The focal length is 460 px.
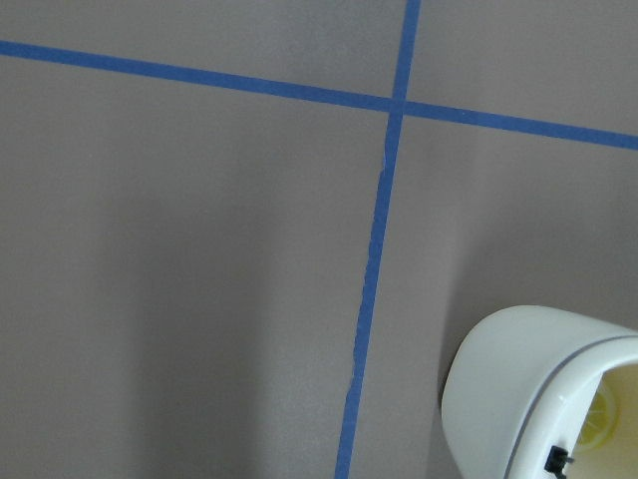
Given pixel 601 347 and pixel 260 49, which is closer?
pixel 601 347

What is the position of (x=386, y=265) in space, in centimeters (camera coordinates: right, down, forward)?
(4.7, 2.0, 33.0)

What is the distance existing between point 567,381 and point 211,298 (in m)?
0.23

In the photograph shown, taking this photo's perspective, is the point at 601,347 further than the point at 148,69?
No

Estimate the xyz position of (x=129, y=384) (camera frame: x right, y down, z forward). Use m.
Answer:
(-0.136, 0.105, 0.328)

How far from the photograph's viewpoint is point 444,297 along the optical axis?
33.1 centimetres

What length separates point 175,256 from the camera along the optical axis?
0.33 meters

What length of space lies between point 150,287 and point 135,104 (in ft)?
0.42

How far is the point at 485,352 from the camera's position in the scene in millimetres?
281

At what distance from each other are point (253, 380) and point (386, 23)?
27.0cm

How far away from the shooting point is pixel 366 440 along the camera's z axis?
333 mm

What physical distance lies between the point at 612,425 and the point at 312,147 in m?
0.28

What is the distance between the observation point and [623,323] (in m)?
0.33

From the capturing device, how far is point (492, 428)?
0.23 metres

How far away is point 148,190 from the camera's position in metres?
0.33

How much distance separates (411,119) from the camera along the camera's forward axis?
1.072ft

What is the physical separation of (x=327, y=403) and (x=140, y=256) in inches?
6.68

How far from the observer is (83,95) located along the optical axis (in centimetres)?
32.2

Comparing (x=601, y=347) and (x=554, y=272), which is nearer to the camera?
(x=601, y=347)

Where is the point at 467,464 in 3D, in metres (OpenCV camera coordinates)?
(0.082, 0.127, 0.258)

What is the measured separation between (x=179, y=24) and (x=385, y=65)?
5.78 inches
